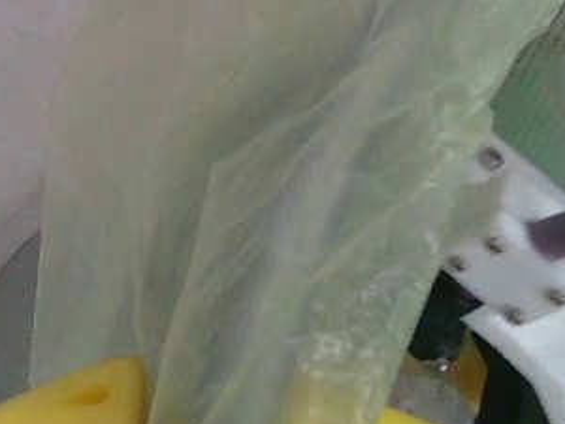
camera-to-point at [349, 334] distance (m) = 0.06
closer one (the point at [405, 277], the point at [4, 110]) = point at [405, 277]
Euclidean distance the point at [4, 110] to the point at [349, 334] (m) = 0.30
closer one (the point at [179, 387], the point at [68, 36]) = point at [179, 387]
